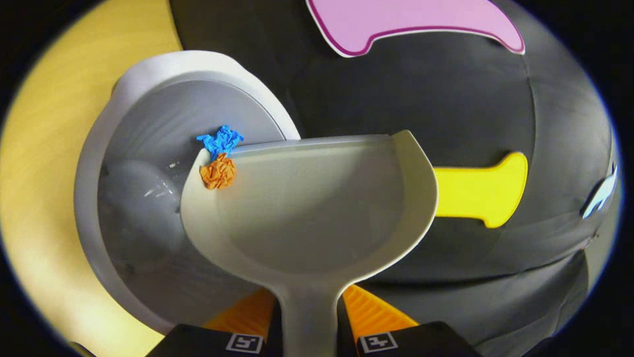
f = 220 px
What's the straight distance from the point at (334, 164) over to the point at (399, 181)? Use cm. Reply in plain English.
It's about 6.1 centimeters.
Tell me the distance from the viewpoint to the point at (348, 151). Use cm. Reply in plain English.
The point at (348, 151) sits about 19.5 centimeters away.
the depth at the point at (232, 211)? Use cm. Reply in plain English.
About 17.2 centimeters.
